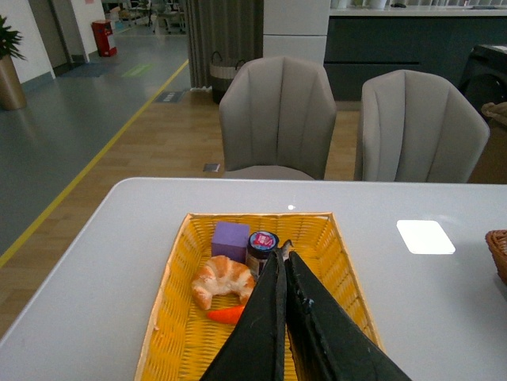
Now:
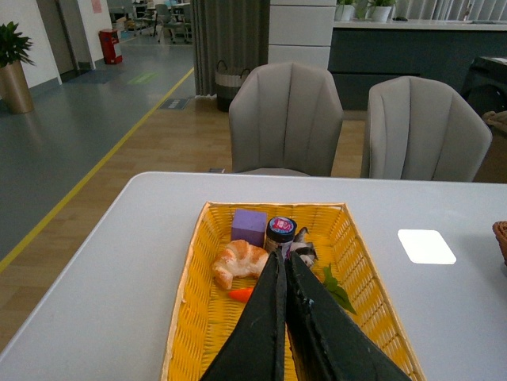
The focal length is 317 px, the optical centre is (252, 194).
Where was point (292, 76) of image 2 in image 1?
[284, 71]
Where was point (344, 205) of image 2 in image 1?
[331, 215]
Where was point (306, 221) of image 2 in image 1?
[292, 231]
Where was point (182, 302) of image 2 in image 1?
[155, 329]
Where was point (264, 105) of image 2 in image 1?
[255, 102]
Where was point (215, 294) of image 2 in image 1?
[193, 315]
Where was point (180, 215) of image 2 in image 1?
[163, 225]
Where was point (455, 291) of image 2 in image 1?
[444, 306]
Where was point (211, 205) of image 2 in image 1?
[192, 216]
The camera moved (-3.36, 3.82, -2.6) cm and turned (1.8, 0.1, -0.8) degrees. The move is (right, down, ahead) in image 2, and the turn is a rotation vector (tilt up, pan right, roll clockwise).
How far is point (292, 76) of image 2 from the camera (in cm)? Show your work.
Match in image 1: (284, 71)
Lens distortion: small
Without the rotation = (284, 71) rotated by (-1.8, -0.1, 0.8) degrees = (285, 83)
Disparity in x = 285 - 292 = -7 px, too small to triangulate
Estimated depth ~ 120.4 cm
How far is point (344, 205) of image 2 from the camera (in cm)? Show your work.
Match in image 1: (331, 215)
Lens distortion: small
Without the rotation = (331, 215) rotated by (-1.8, -0.1, 0.8) degrees = (330, 226)
Disparity in y = 226 - 205 = 21 px
Pixels from centre = 226 - 194 = 32 px
Depth = (focal length * move down - pixels from centre * move ahead) / disparity = (317 * 3.82 - 32 * (-2.6)) / 21 = (1210.94 - (-83.2)) / 21 = 1294.14 / 21 = 61.6 cm
